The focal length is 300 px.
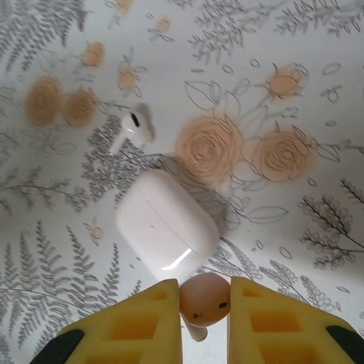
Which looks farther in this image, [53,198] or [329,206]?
[53,198]

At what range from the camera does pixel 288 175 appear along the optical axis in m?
0.146

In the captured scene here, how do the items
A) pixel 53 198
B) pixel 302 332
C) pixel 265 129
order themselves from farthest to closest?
pixel 53 198 > pixel 265 129 > pixel 302 332

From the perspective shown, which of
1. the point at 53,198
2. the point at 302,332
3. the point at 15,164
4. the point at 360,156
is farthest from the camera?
the point at 15,164

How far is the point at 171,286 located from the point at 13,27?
0.281m

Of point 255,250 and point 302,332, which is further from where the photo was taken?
point 255,250

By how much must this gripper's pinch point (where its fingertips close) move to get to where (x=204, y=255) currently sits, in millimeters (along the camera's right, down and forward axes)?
(4, 1, 53)

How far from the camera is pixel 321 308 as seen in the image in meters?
0.133

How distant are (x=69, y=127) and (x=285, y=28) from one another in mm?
157

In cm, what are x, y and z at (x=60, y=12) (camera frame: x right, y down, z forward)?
(-9.6, -13.4, 23.8)

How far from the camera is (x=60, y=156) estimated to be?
0.220 metres

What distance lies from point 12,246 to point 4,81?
140 millimetres

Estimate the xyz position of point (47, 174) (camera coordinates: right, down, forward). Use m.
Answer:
(-0.099, -0.005, 0.224)

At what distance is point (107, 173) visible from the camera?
19.9cm

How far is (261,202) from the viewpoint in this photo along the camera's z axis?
0.150m

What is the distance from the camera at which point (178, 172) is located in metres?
0.174

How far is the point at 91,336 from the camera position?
2.44 inches

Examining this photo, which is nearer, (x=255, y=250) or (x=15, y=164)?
(x=255, y=250)

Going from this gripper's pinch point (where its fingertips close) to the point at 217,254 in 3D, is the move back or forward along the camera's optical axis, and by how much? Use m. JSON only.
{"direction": "forward", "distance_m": 0.066}

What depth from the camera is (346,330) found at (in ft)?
0.195

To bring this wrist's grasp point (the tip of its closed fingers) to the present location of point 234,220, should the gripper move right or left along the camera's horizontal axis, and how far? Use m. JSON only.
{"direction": "right", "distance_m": 0.021}

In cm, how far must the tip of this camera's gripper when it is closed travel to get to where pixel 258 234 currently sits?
6.6

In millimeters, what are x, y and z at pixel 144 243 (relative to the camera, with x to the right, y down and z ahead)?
(-20, 32, 157)

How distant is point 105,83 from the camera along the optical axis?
0.683 ft

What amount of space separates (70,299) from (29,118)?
0.143m

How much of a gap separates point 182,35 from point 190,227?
119mm

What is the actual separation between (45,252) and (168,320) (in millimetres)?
178
